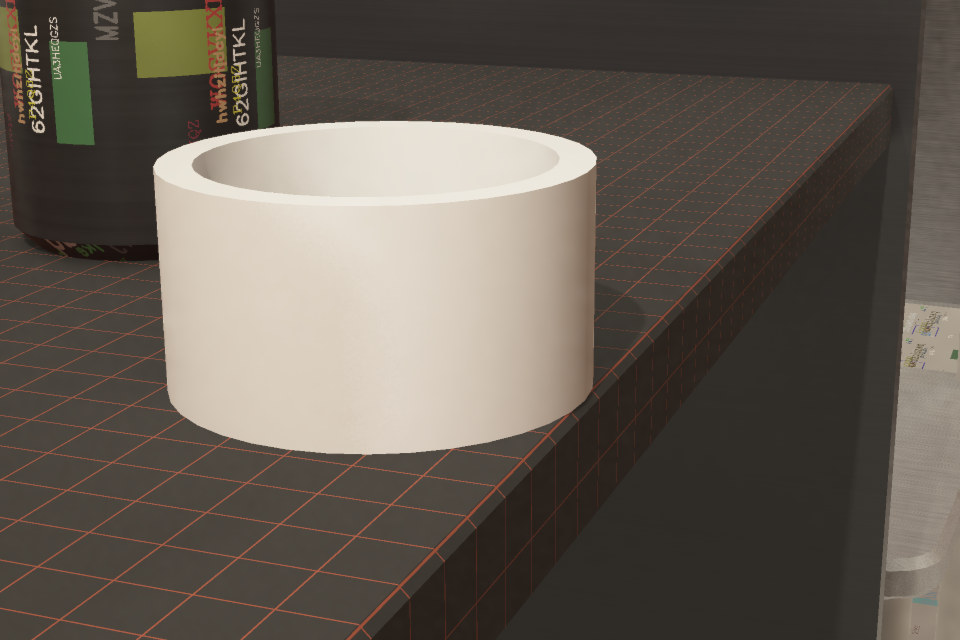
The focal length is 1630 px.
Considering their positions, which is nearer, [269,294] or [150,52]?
[269,294]

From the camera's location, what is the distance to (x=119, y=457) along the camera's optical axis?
30.7 centimetres

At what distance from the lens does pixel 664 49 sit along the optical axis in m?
0.791

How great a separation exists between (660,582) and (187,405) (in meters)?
0.579

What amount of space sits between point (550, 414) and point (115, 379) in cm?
9.7

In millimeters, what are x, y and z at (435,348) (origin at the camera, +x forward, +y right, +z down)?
(304, -8, 5)

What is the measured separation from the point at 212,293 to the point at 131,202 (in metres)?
0.138

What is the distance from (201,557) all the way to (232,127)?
204mm

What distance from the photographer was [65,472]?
0.984ft

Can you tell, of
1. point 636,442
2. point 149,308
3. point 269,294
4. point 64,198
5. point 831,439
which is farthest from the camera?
point 831,439

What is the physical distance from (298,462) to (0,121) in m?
0.417

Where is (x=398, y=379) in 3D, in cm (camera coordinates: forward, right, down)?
(30.4, -1.5, 1.1)

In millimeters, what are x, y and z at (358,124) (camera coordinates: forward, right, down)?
(377, -28, -45)

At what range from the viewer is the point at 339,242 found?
0.972 ft

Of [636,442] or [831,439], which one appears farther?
[831,439]

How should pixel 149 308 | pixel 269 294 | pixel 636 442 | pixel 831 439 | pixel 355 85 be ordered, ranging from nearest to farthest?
1. pixel 269 294
2. pixel 636 442
3. pixel 149 308
4. pixel 355 85
5. pixel 831 439

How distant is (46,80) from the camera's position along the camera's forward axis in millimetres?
433

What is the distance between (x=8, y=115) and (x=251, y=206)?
7.05 inches

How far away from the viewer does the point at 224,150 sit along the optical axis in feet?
1.160

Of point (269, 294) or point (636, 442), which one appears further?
point (636, 442)

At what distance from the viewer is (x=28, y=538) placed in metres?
0.272

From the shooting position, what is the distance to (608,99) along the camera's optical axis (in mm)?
718

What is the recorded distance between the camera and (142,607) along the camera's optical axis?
24.7 centimetres
